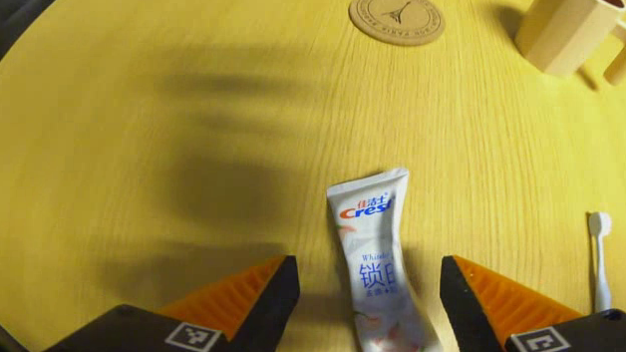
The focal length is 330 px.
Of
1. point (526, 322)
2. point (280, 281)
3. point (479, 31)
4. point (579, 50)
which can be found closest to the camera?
point (526, 322)

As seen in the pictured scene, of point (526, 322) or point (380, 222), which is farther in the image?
point (380, 222)

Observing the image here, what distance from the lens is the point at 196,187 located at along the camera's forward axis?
0.622 ft

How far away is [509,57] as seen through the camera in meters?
0.23

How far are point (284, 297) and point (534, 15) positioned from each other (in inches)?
11.87

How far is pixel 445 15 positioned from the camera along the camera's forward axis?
0.25m

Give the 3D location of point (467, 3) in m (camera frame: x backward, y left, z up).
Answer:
(-0.257, -0.156, 0.202)

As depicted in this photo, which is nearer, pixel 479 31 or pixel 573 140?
pixel 573 140

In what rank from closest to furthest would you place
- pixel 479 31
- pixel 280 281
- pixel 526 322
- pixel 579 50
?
pixel 526 322 → pixel 280 281 → pixel 579 50 → pixel 479 31

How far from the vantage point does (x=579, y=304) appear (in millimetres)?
146

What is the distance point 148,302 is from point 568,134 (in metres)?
0.33

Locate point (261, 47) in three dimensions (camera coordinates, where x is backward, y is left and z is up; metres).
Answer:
(-0.230, 0.044, 0.112)

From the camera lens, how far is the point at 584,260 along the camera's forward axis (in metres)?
0.16

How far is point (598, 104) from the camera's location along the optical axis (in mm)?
206

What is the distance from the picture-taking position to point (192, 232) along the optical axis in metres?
0.18

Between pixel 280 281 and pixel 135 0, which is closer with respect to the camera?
pixel 280 281

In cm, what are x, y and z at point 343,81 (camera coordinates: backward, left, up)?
(-21.8, -2.1, 7.7)

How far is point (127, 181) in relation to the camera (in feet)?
0.62

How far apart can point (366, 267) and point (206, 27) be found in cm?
24.4

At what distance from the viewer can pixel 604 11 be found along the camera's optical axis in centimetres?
13.2

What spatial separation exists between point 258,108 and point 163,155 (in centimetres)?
7.5

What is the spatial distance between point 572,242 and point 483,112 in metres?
0.13
